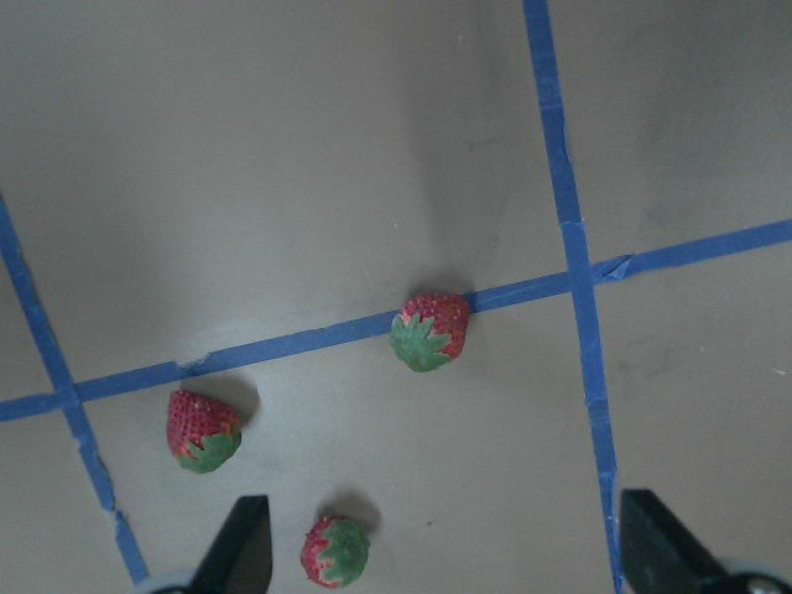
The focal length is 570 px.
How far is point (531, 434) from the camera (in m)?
0.278
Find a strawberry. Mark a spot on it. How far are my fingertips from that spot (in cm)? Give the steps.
Where the fingertips would meet: at (441, 505), depth ≈ 16.0 cm
Strawberry: at (204, 436), depth ≈ 24.3 cm
Ahead = object depth - fingertip depth = 24.3 - 16.0 = 8.3 cm
Right of the fingertips ≈ -9.4 cm
Down from the fingertips ≈ 0.0 cm
Straight-line distance = √(ahead² + right² + down²) = √(8.3² + (-9.4)² + 0.0²) = 12.5 cm
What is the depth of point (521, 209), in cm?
25.0
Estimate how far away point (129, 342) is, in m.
0.262
